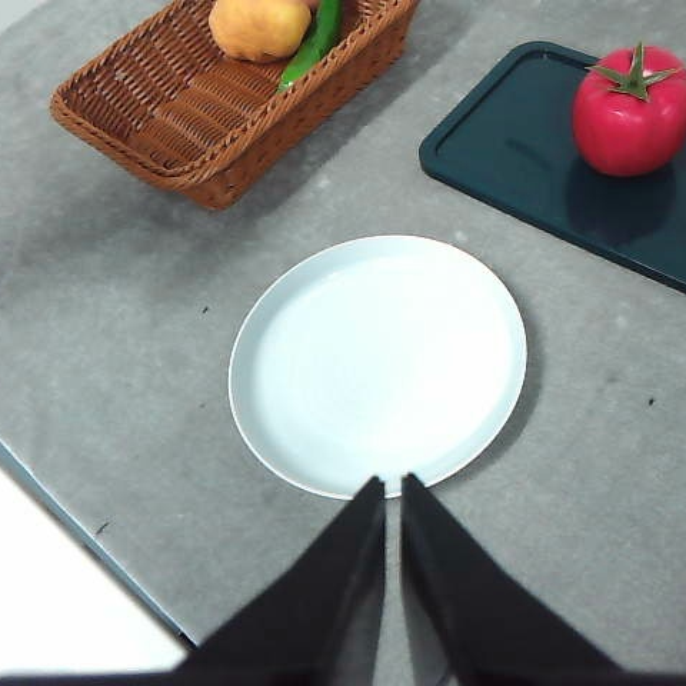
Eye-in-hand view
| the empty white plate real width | 7 inches |
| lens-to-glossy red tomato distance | 16 inches |
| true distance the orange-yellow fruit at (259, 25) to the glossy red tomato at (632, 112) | 12 inches |
